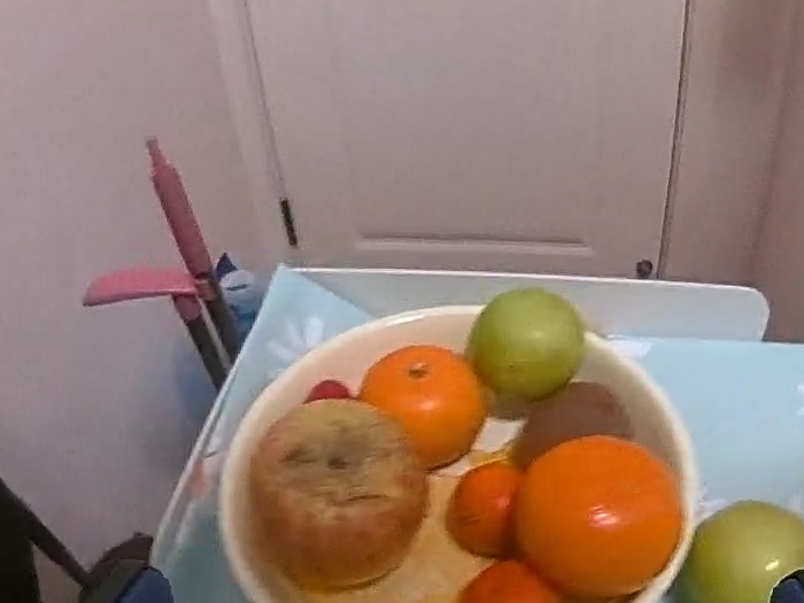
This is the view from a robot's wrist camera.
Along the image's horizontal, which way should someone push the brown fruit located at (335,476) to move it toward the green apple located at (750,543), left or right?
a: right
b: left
a
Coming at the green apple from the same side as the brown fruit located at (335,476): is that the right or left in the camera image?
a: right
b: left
b
